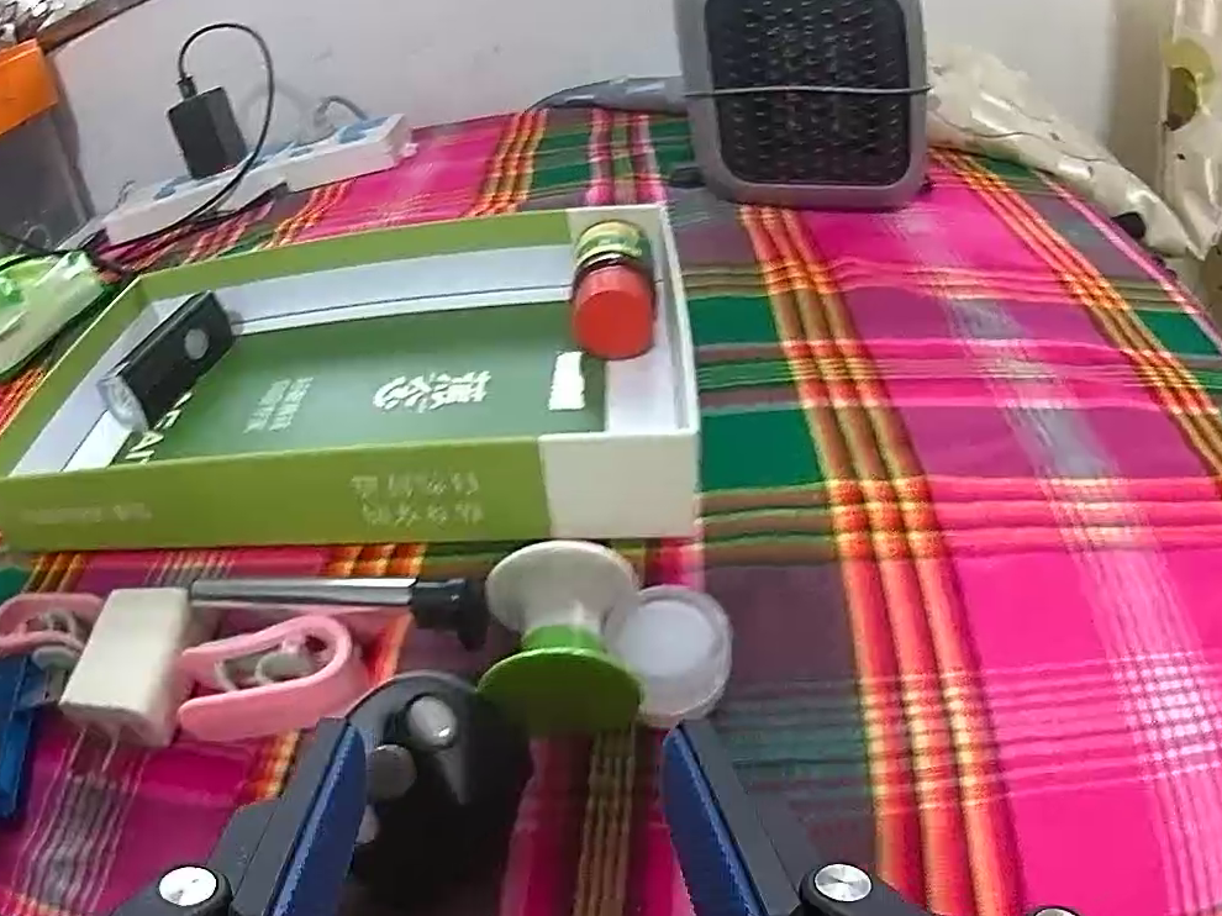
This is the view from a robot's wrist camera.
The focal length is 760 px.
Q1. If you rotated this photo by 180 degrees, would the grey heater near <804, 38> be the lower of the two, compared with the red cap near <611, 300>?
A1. Yes.

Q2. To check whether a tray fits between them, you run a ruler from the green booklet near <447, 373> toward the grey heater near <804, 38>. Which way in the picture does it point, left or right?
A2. Right.

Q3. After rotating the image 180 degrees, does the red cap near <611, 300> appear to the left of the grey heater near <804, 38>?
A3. No.

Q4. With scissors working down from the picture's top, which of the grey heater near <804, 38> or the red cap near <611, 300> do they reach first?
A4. The grey heater.

